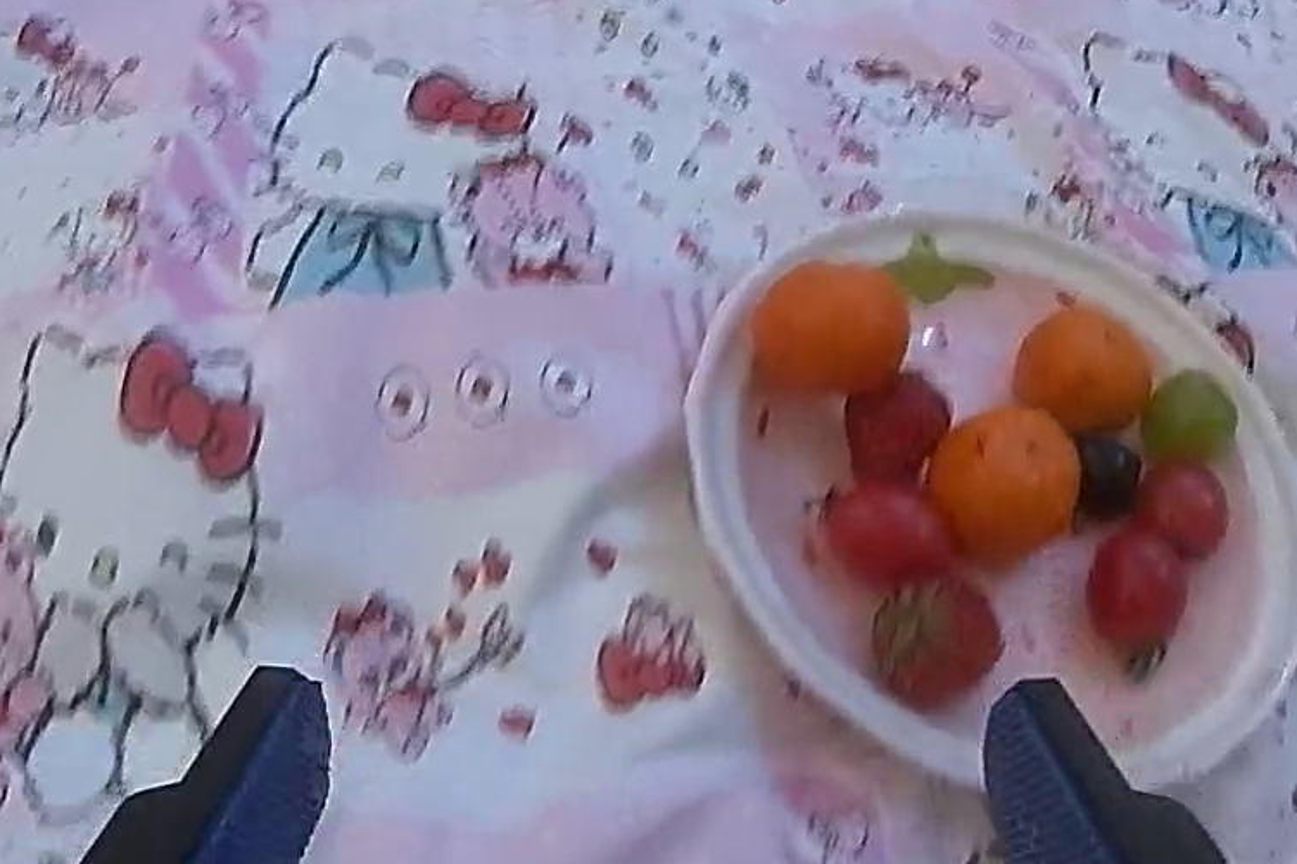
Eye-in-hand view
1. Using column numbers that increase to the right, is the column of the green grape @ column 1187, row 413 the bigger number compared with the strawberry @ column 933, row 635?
Yes
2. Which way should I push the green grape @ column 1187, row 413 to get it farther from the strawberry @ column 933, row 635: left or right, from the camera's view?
Right
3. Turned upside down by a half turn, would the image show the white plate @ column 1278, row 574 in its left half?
Yes
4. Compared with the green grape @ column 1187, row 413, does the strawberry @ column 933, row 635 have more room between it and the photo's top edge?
Yes
